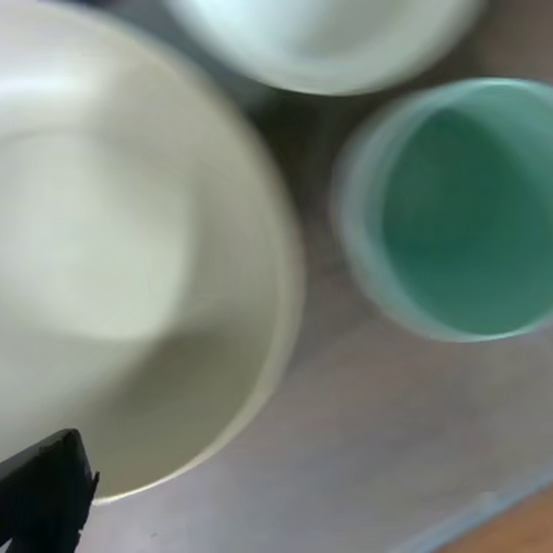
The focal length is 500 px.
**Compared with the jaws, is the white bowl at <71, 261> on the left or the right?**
left

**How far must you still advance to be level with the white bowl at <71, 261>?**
5.8 inches

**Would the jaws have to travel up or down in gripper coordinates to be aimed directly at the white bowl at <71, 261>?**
down

